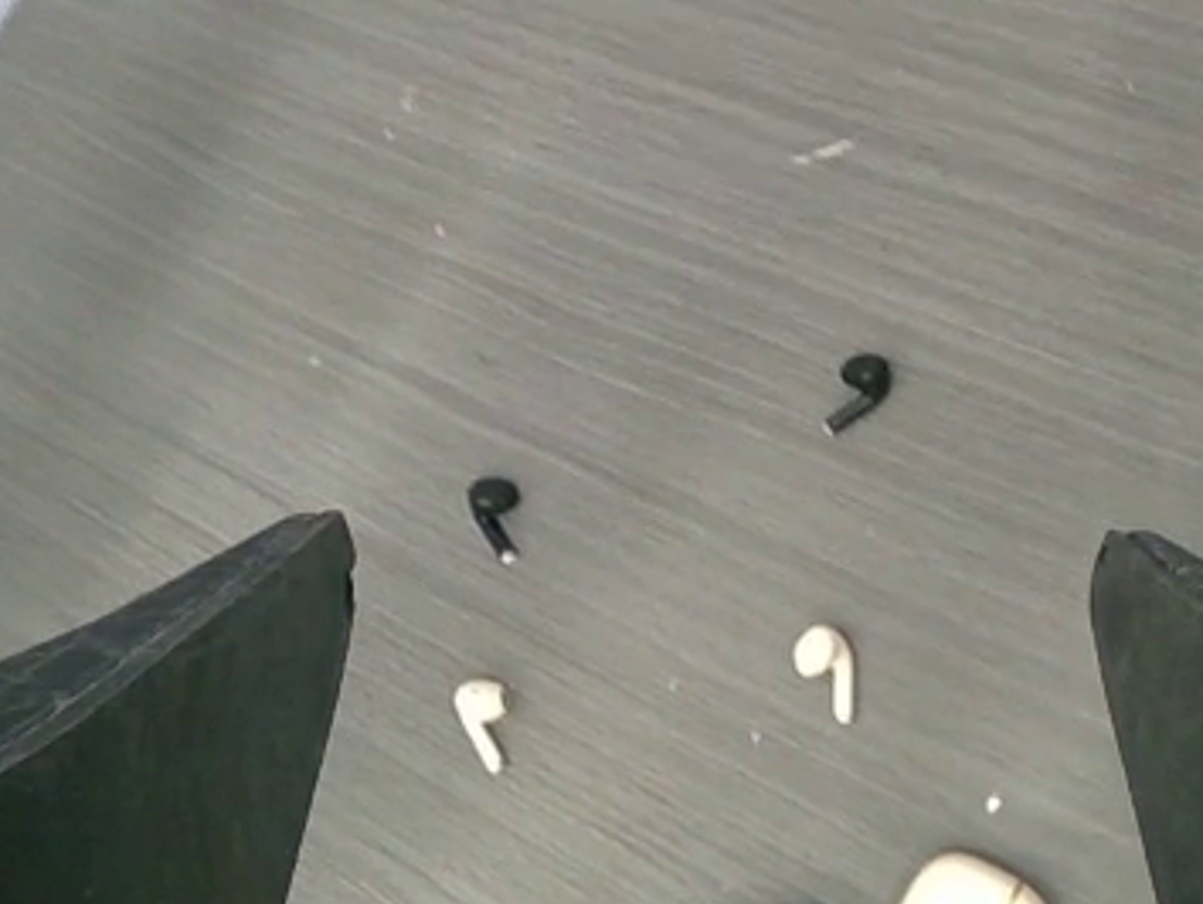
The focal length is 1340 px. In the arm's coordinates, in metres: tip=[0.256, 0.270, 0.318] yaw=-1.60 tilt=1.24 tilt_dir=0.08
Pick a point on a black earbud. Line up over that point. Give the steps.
Black earbud: pixel (864, 372)
Going straight down, the gripper lands at: (1010, 770)
Gap right in the picture ≈ -0.041 m
Gap up in the picture ≈ 0.133 m
Picture right, in the arm's axes = (cos(yaw), sin(yaw)) = (cos(-1.60), sin(-1.60)) = (-0.029, -1.000)
Picture up, in the arm's axes = (-sin(yaw), cos(yaw)) = (1.000, -0.029)
Move = gap right · picture right + gap up · picture up = -0.041 · (-0.029, -1.000) + 0.133 · (1.000, -0.029) = (0.134, 0.037) m
Target = tip + move = (0.256, 0.270) + (0.134, 0.037) = (0.390, 0.307) m
Length of the move = √(0.134² + 0.037²) = 0.139 m
Lined up before the move (within 0.02 m)? 0.139 ≥ 0.02, so no
